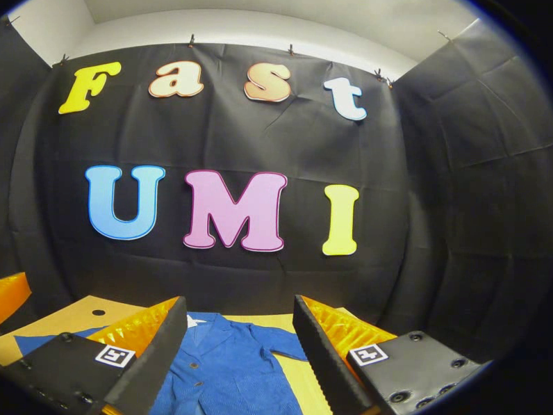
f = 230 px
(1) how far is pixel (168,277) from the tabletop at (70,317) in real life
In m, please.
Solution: Around 0.427 meters.
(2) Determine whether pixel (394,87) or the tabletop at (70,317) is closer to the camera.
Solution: The tabletop at (70,317), I think.
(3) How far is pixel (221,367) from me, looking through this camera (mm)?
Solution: Depth: 382 millimeters.
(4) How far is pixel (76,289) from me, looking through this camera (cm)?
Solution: Depth: 57.8 centimeters.
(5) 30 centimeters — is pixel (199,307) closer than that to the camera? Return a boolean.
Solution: False
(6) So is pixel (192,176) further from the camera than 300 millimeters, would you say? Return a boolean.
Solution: True
